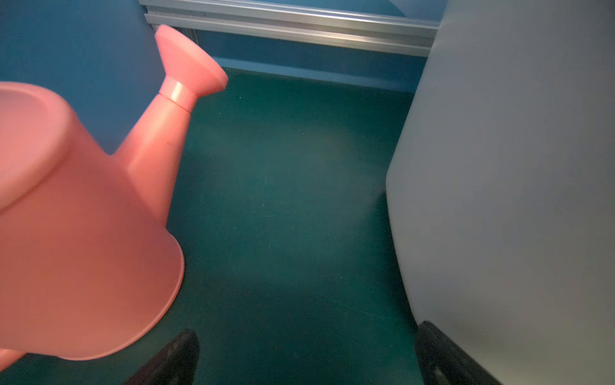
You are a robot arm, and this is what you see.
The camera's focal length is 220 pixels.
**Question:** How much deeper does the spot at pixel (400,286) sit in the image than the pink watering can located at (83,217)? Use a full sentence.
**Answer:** The additional distance from the camera to the spot at pixel (400,286), beyond the pink watering can located at (83,217), is 83 millimetres.

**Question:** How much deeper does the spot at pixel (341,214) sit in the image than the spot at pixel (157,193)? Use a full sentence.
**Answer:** The additional distance from the camera to the spot at pixel (341,214), beyond the spot at pixel (157,193), is 77 millimetres.

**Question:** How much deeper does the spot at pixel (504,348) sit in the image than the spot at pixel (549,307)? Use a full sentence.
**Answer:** The additional distance from the camera to the spot at pixel (504,348), beyond the spot at pixel (549,307), is 21 millimetres.

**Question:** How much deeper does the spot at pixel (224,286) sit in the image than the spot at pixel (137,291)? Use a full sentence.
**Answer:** The additional distance from the camera to the spot at pixel (224,286), beyond the spot at pixel (137,291), is 44 millimetres.

